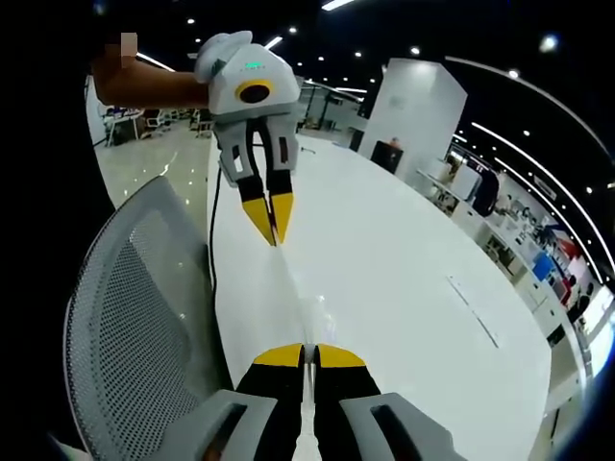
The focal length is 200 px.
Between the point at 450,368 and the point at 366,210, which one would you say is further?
the point at 366,210

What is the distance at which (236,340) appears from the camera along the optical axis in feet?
0.794

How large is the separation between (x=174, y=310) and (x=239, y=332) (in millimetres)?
96

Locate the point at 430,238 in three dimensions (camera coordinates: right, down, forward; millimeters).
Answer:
(455, -29, 663)

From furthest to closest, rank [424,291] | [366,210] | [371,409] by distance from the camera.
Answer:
[366,210]
[424,291]
[371,409]

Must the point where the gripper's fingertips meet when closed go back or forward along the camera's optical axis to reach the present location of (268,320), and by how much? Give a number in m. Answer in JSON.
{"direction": "forward", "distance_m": 0.154}

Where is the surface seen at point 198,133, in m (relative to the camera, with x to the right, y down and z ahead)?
(-2.677, -2.751, 3.877)

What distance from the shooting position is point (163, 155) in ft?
9.017

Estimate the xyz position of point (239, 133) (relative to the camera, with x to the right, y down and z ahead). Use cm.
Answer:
(-6.2, -10.3, 15.7)

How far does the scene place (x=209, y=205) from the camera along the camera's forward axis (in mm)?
462

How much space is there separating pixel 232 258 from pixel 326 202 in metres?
0.379

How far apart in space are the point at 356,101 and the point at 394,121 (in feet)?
9.864

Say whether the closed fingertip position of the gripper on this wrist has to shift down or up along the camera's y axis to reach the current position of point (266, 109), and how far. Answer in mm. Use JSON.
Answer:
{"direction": "up", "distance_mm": 172}

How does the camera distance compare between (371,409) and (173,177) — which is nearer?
(371,409)

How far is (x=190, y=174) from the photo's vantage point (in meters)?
2.379

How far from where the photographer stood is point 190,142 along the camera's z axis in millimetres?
3415

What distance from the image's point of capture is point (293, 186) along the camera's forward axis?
2.168 feet

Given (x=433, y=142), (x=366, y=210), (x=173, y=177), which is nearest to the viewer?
(x=366, y=210)

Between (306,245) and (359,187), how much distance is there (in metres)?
0.530

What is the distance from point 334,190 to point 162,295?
2.141ft

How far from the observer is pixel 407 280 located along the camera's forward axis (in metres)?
0.437

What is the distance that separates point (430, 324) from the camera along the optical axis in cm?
34.7

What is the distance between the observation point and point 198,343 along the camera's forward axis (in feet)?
0.726

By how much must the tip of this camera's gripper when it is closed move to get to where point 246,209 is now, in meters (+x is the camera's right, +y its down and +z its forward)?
(-0.068, -0.089, 0.053)

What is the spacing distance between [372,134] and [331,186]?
2192mm

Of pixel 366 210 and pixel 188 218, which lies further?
pixel 366 210

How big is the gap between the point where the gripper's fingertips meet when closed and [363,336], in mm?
207
